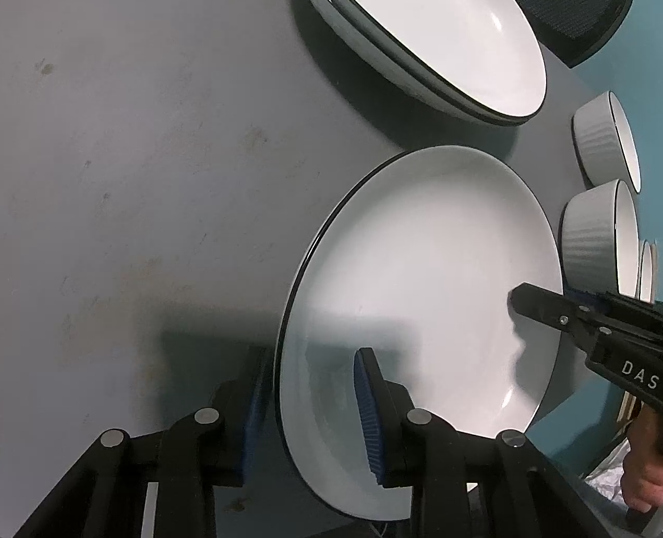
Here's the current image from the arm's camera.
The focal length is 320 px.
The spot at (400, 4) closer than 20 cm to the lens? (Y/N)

Y

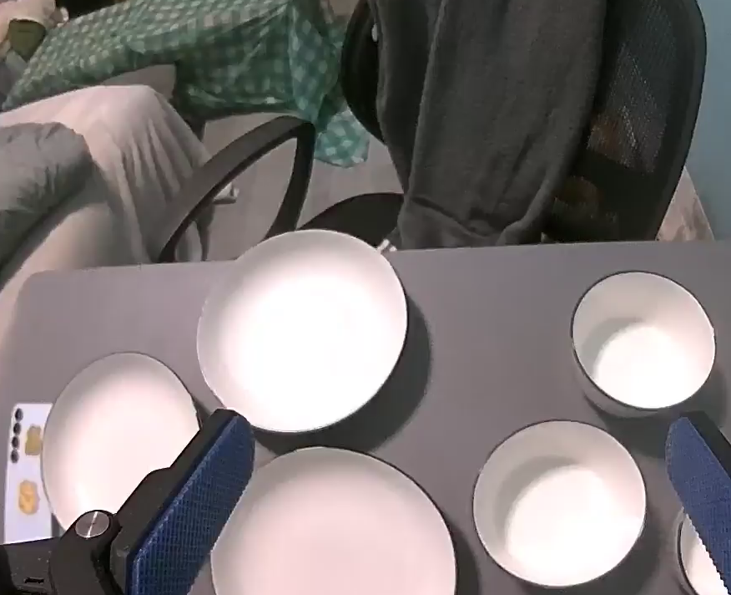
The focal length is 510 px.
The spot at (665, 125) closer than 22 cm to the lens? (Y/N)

N

